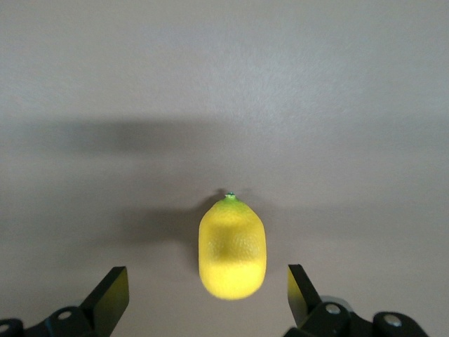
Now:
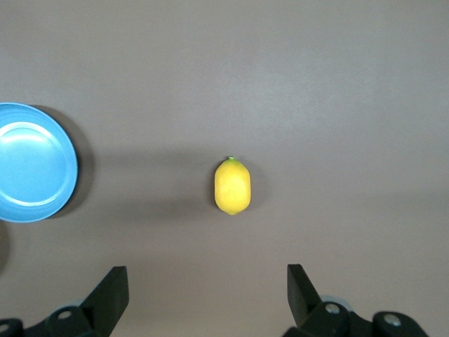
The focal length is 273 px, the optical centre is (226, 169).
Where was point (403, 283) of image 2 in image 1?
out of view
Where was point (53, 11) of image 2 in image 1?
out of view
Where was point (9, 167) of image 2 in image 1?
out of view
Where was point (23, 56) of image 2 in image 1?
out of view
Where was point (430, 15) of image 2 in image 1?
out of view
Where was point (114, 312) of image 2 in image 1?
on the gripper
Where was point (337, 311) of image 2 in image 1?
on the gripper
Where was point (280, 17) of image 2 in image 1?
out of view
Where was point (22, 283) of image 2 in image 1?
out of view
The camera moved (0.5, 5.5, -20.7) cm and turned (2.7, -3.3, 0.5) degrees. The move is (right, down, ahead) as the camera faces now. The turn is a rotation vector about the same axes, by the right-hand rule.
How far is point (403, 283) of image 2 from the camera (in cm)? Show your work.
Same point in image 1: out of view, so can't triangulate
Estimated depth ≈ 49.5 cm
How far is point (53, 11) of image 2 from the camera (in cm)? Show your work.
Same point in image 1: out of view, so can't triangulate
Estimated depth ≈ 42.4 cm
